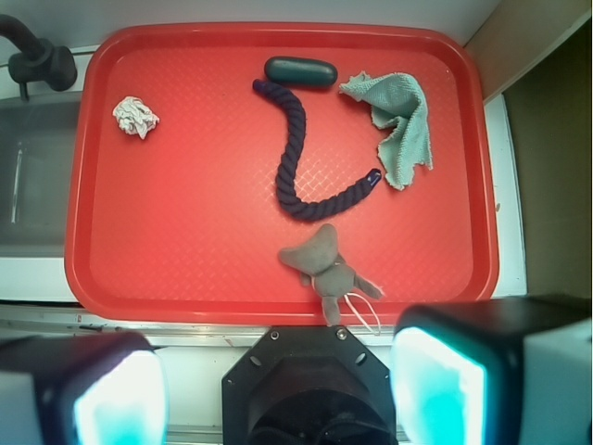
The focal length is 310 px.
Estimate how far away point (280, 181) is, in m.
0.28
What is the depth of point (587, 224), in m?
0.23
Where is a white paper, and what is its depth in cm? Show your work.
Location: (136, 115)
Endpoints: (119, 103), (148, 131)
Apparent span = sqrt((148 - 119)**2 + (131 - 103)**2) = 40 px
Actual span ~ 3.9 cm
Depth = focal length * actual span / apparent span = 310 * 3.9 / 40 = 30.2 cm
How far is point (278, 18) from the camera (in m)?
0.30
